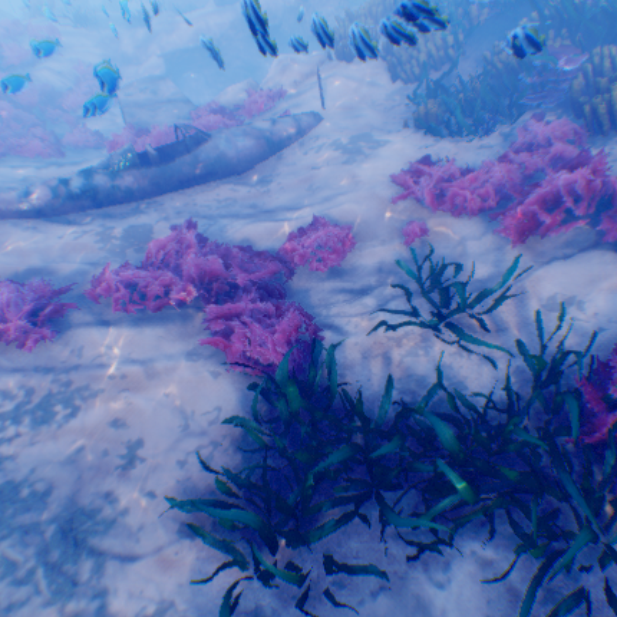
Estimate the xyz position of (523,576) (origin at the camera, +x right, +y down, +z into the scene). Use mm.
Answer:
(1799, 2246, 3906)

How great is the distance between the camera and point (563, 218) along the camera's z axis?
20.9 feet

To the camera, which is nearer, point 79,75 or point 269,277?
point 269,277

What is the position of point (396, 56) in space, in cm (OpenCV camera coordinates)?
(232, -667, 1213)

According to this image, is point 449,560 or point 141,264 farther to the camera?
point 141,264

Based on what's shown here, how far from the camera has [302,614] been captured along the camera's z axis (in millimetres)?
3999

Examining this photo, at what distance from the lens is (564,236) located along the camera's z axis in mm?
6171

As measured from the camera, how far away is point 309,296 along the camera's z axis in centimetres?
690

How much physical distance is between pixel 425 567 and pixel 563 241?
443 centimetres

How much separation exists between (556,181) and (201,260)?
5.07 m

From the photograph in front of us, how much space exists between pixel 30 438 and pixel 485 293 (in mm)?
5771

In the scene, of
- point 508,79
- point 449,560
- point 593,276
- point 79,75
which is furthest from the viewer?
point 79,75

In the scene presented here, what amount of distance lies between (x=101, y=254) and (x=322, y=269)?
3.91 meters

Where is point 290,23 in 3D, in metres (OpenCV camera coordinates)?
(-0.81, -12.63, 20.23)

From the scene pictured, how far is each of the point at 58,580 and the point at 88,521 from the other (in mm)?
549

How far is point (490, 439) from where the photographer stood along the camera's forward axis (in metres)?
4.38

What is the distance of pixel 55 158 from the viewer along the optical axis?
12.7m

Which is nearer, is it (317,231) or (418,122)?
(317,231)

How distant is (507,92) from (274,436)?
31.4 feet

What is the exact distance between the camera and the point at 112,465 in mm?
5161

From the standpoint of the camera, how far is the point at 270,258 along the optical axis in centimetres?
735

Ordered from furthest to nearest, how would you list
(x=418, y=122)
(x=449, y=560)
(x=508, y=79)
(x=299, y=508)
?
(x=508, y=79)
(x=418, y=122)
(x=299, y=508)
(x=449, y=560)

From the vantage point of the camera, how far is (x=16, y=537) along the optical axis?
4.64 metres
